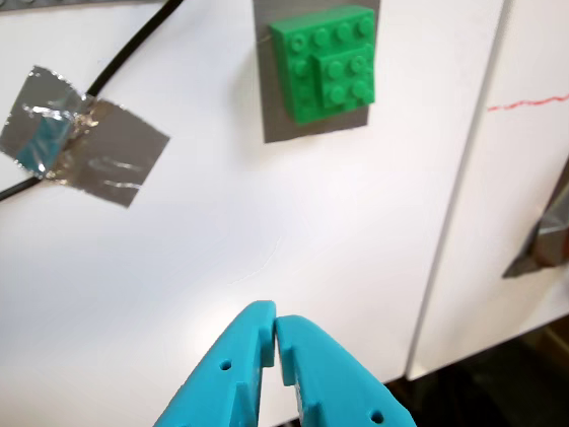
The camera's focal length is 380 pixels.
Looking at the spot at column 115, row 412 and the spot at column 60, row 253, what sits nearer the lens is the spot at column 60, row 253.
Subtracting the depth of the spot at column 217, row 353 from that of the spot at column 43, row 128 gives 3.5 centimetres.
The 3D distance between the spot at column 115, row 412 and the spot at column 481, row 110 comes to 27.8 centimetres.
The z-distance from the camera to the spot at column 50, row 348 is 18.8 centimetres.
